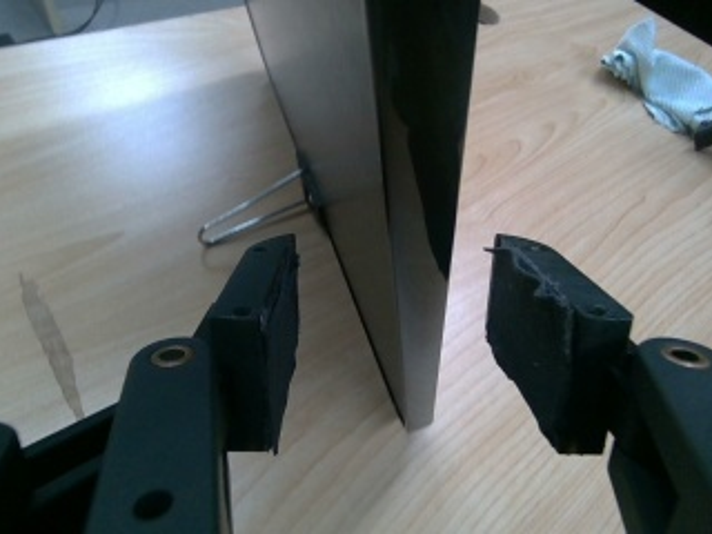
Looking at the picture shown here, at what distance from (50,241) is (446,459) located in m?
0.229

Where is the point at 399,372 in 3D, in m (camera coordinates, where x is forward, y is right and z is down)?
(0.183, 0.016, 0.040)

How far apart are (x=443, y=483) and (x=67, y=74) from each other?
352mm

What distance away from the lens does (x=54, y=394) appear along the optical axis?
8.06 inches

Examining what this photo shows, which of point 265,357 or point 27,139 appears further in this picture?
point 27,139

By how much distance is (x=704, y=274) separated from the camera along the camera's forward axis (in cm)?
33.5

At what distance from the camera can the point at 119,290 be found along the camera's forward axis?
0.790 ft

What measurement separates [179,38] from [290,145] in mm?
146

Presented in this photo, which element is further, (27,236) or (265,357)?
(27,236)

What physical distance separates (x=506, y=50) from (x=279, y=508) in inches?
17.73

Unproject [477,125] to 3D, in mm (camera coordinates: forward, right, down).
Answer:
(387, 97, -113)

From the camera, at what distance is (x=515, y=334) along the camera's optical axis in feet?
0.311

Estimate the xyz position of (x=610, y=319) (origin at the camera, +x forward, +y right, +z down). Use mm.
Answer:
(73, 38, 8)

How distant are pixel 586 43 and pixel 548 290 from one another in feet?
1.766

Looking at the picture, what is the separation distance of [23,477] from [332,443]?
173mm

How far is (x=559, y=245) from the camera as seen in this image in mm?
324

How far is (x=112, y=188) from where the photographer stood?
0.278 m

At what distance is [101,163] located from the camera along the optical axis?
0.287m

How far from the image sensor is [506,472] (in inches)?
8.97

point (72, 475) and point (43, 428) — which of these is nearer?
point (72, 475)

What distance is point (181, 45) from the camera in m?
0.374

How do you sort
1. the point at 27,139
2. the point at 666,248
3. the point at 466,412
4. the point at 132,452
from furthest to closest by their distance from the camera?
the point at 666,248
the point at 27,139
the point at 466,412
the point at 132,452

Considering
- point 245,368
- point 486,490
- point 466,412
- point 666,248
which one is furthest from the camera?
point 666,248
